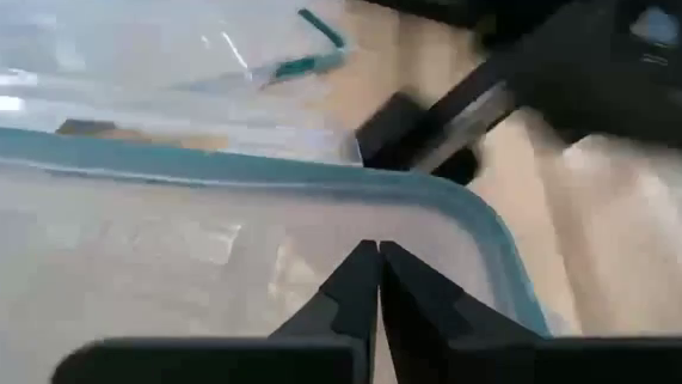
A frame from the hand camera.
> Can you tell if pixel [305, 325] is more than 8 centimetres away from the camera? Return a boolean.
False
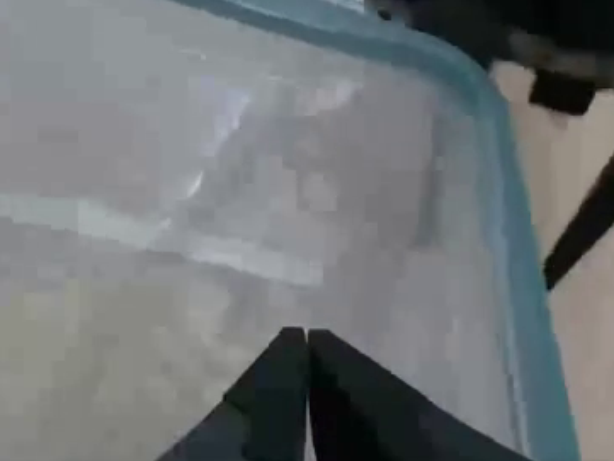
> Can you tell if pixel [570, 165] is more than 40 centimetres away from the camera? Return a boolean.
False
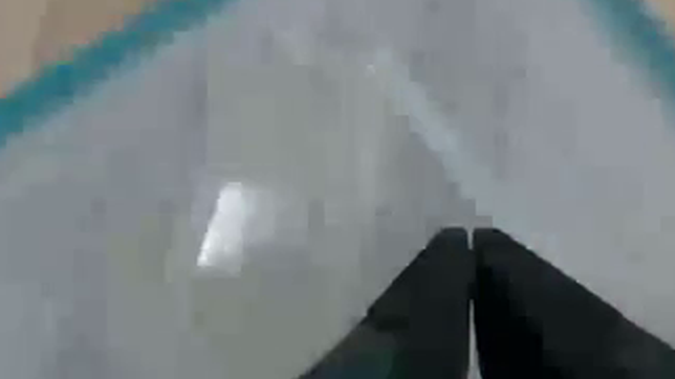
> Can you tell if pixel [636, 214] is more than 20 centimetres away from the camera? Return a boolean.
True
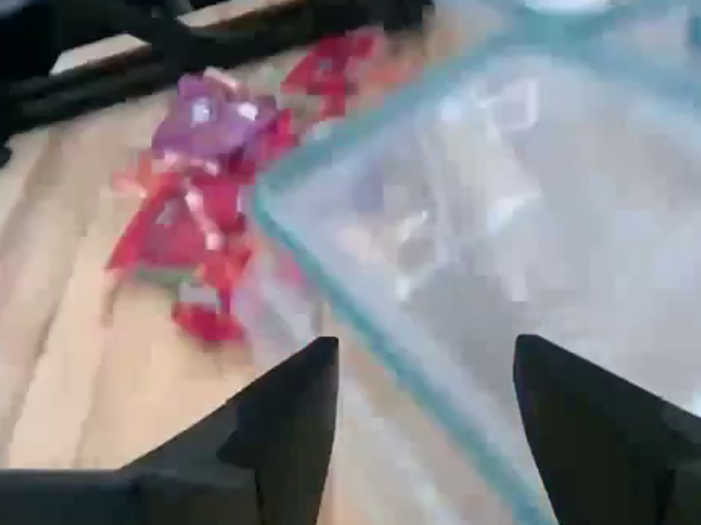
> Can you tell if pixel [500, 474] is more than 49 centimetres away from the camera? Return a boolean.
False
